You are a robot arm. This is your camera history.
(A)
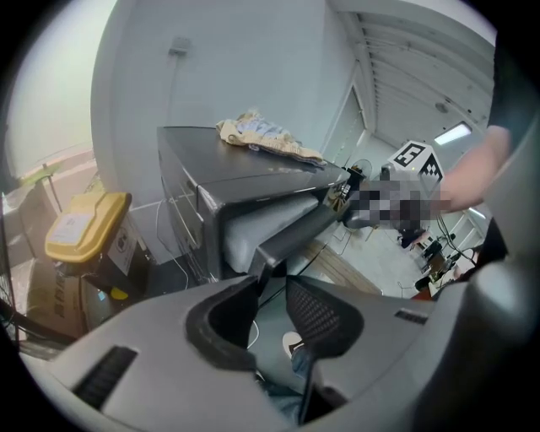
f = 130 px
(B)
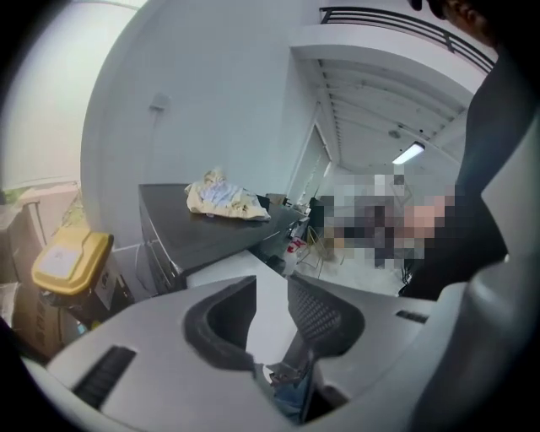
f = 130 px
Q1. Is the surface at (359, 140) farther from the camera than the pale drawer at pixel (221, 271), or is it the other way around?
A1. the surface at (359, 140)

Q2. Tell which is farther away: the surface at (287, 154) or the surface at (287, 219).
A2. the surface at (287, 154)

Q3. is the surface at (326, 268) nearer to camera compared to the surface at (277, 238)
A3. no

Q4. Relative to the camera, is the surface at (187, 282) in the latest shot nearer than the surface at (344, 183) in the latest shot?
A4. yes

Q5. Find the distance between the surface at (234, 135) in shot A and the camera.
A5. approximately 9.0 inches

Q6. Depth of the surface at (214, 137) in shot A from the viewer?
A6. approximately 10.8 inches

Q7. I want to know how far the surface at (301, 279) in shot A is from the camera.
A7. approximately 3.5 inches

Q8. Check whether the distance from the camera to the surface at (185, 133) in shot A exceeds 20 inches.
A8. no

